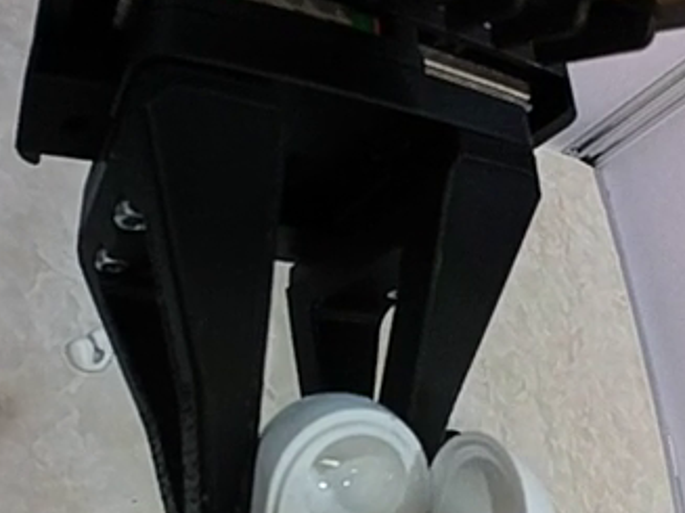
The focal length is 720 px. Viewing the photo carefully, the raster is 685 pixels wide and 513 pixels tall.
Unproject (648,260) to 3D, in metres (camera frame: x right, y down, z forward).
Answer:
(0.348, -0.001, 0.767)

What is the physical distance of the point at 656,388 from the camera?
27.77 inches

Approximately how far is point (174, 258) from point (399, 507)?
0.046 m

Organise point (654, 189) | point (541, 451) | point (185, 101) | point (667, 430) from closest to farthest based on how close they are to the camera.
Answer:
point (185, 101)
point (541, 451)
point (667, 430)
point (654, 189)

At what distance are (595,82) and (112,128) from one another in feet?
2.500

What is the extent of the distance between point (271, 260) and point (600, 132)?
825 mm

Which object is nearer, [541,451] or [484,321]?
[484,321]

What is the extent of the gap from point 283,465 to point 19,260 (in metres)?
0.366

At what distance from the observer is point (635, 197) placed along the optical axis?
799 millimetres

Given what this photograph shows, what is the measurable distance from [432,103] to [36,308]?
34.7cm

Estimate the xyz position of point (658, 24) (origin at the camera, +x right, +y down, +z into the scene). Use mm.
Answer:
(37, -28, 75)

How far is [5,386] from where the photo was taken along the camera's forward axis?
1.196ft

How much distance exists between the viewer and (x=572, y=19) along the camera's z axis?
7.7 cm

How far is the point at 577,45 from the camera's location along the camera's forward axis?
3.28 inches

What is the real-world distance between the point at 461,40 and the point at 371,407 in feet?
0.228

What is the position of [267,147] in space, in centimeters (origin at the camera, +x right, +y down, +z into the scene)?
(-1.1, -1.5, 10.0)

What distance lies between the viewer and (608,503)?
0.576 m

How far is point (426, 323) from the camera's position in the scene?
0.110 m

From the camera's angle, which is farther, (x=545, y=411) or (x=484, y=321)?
(x=545, y=411)

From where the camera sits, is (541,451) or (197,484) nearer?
(197,484)

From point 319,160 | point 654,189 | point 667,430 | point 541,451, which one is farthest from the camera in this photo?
point 654,189

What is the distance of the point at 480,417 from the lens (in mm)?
542

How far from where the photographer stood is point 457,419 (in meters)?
0.527
